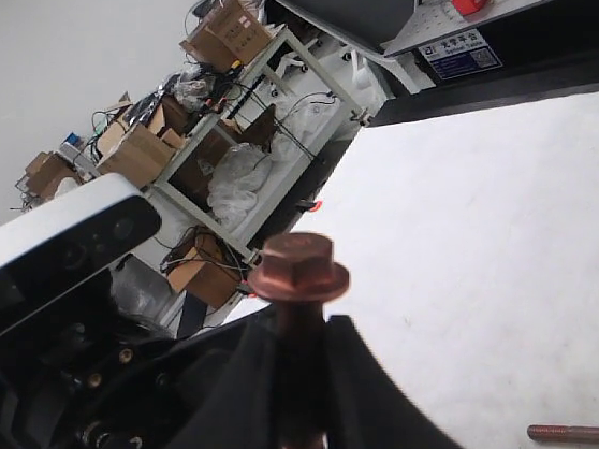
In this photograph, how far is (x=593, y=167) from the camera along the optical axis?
1.552ft

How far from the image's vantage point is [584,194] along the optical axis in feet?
1.50

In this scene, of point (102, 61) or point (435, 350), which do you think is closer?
point (435, 350)

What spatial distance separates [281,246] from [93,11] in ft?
15.07

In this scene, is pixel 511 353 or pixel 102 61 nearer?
pixel 511 353

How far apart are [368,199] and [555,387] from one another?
41.1cm

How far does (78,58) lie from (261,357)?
455.4cm

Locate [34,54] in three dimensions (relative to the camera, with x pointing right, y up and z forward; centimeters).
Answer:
(-203.0, 130.6, 402.2)

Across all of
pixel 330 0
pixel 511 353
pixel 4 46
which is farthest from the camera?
pixel 4 46

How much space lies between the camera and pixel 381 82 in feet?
5.58

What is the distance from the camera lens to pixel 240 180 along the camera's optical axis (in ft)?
10.55

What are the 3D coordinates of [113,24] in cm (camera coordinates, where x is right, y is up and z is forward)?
(-147.3, 158.4, 413.3)

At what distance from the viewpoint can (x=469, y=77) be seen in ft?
2.78

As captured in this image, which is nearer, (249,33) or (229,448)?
(229,448)

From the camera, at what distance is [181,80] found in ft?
9.72

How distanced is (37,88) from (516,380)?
174.93 inches

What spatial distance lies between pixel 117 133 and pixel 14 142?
1460mm

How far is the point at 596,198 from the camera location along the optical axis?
0.45 m

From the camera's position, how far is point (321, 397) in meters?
0.11

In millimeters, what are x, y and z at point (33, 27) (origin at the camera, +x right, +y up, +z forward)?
(-2024, 1501, 3985)

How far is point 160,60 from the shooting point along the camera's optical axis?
429.7 cm

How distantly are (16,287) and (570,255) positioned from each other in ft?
1.32

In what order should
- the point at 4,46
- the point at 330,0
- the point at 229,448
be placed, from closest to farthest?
the point at 229,448 < the point at 330,0 < the point at 4,46
